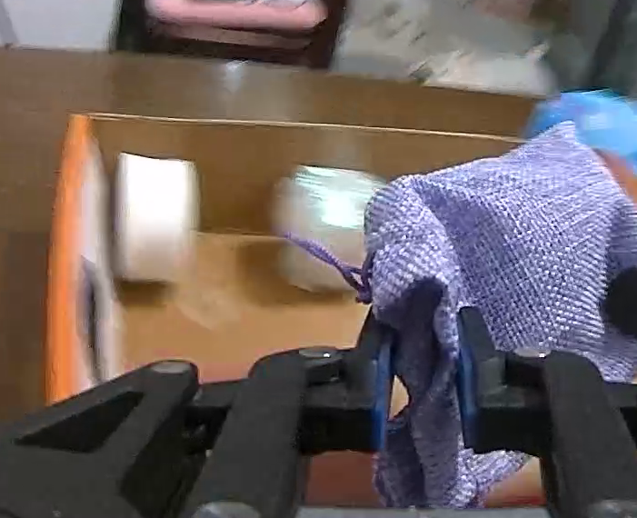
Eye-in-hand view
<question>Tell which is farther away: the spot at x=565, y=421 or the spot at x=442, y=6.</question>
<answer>spot at x=442, y=6</answer>
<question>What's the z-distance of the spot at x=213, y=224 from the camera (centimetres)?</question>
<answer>36.5</answer>
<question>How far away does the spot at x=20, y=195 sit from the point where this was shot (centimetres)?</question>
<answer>36.1</answer>
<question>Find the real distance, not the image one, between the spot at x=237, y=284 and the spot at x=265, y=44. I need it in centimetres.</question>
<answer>123.3</answer>
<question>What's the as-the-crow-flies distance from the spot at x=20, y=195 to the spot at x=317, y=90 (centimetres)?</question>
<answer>27.0</answer>
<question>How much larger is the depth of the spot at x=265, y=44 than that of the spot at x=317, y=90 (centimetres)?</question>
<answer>92.7</answer>
